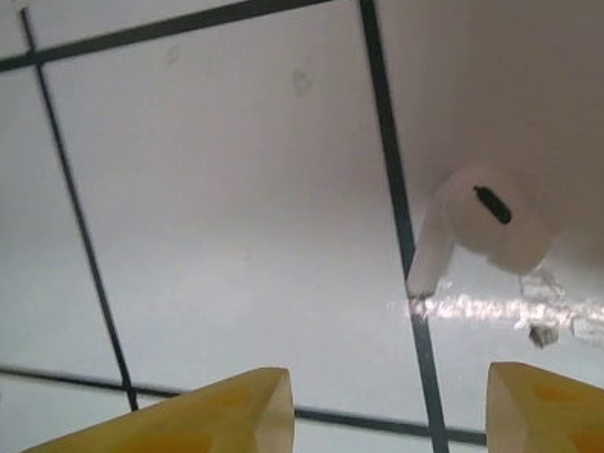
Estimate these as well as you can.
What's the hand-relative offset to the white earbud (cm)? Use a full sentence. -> The three-part move needed to put the fingertips on the white earbud is 1.8cm right, 1.3cm up and 3.5cm forward.
